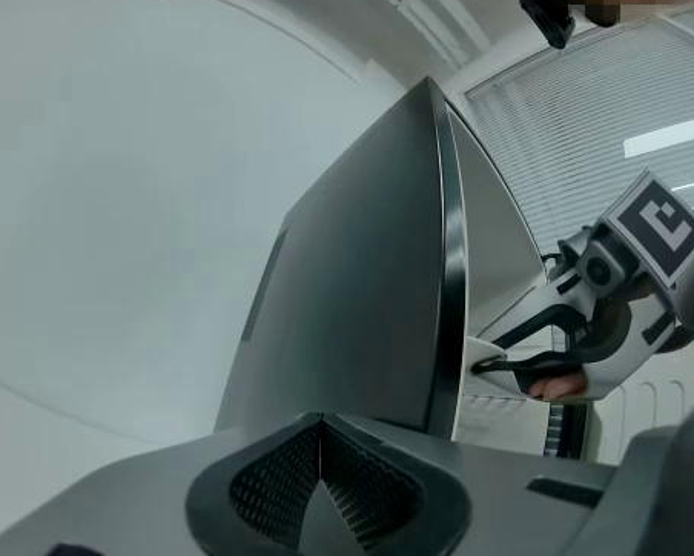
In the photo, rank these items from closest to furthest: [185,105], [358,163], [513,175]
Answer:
[358,163], [185,105], [513,175]

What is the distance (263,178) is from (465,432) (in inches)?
26.55

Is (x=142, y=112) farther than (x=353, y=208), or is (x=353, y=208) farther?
(x=142, y=112)

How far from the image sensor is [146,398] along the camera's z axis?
10.35 inches

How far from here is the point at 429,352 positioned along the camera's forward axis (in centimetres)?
9.5

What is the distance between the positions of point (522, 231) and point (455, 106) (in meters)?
0.216

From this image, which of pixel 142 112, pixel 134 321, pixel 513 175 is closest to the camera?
pixel 134 321

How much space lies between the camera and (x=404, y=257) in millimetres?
136

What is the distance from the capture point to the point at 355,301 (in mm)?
148

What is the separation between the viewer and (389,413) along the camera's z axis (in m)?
0.105

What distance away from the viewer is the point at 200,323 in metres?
0.348

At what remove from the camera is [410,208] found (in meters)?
0.147

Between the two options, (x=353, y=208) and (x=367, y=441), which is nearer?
(x=367, y=441)

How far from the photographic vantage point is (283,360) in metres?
0.191

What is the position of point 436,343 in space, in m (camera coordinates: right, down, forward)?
(0.038, 0.027, 0.092)

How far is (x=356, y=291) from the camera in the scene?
0.151 m

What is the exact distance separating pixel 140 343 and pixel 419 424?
1.354ft

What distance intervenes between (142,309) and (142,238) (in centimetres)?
12.6

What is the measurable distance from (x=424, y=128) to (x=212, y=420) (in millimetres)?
491

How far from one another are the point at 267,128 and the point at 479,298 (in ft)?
2.155

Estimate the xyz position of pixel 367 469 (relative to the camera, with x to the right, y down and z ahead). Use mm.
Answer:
(9, 67, 67)

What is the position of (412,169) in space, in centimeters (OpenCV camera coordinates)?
(4.8, -7.8, 16.0)

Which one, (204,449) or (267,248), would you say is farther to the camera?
(267,248)
